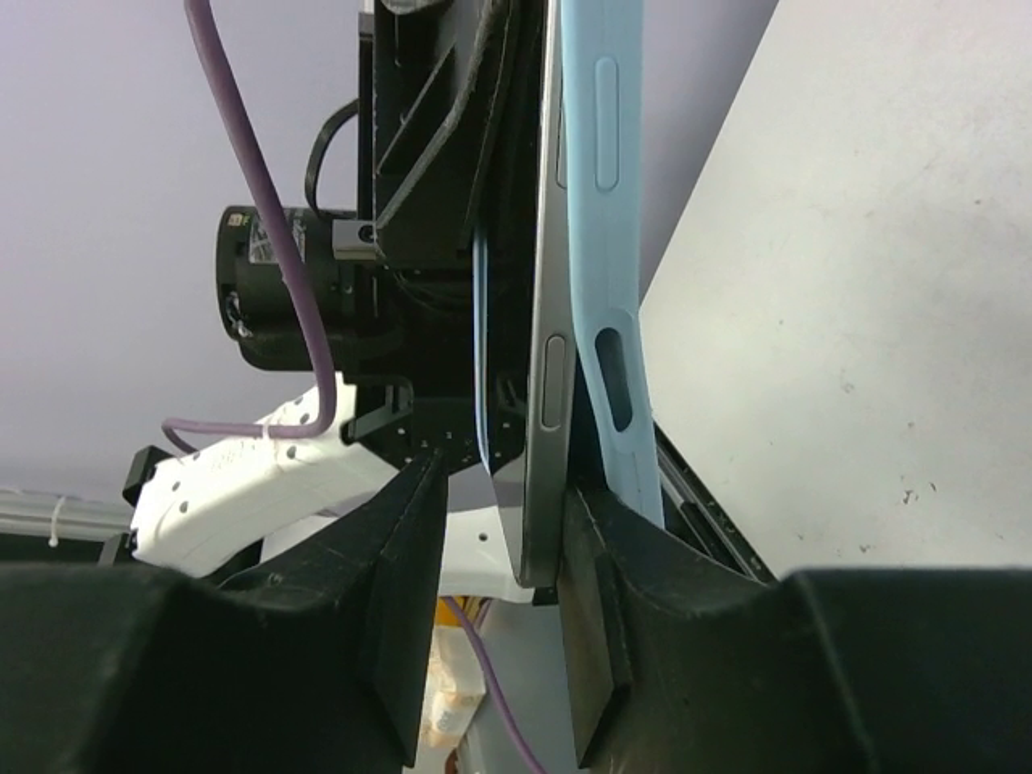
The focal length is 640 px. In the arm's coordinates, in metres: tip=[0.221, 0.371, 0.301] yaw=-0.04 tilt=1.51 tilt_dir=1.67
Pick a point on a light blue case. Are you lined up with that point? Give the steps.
Light blue case: pixel (600, 28)
Where the gripper would land, going straight down: right of the picture
Gap right in the picture ≈ 0.087 m (measured parallel to the ground, though from here the point appears left of the landing spot)
Gap up in the picture ≈ 0.027 m
Picture right, in the arm's axes = (cos(yaw), sin(yaw)) = (cos(-0.04), sin(-0.04)) = (0.999, -0.040)
Picture up, in the arm's axes = (-sin(yaw), cos(yaw)) = (0.040, 0.999)
Move = gap right × picture right + gap up × picture up = 0.087 × (0.999, -0.040) + 0.027 × (0.040, 0.999) = (0.088, 0.023) m
New position = tip + move = (0.221, 0.371) + (0.088, 0.023) = (0.309, 0.394) m
Length of the move = √(0.088² + 0.023²) = 0.091 m
Lined up (within 0.02 m)? 0.091 ≥ 0.02, so no
